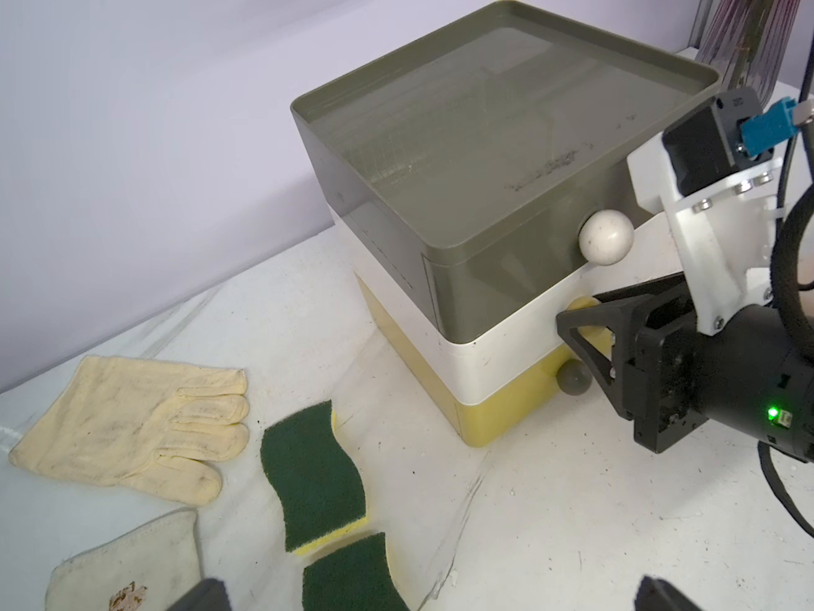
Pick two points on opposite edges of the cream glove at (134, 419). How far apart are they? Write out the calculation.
True span ≈ 14.1 cm
Edges: (121, 486), (146, 358)
Span in pixels = √((146 - 121)² + (486 - 358)²) = 130 px
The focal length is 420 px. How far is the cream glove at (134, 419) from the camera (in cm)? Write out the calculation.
Distance = focal length · true span / span in pixels = 420 · 14.1 / 130 = 45.6 cm
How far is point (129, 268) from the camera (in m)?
0.508
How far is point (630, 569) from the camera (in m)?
0.305
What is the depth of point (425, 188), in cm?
23.9
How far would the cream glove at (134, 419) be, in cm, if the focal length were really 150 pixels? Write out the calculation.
Distance = focal length · true span / span in pixels = 150 · 14.1 / 130 = 16.3 cm
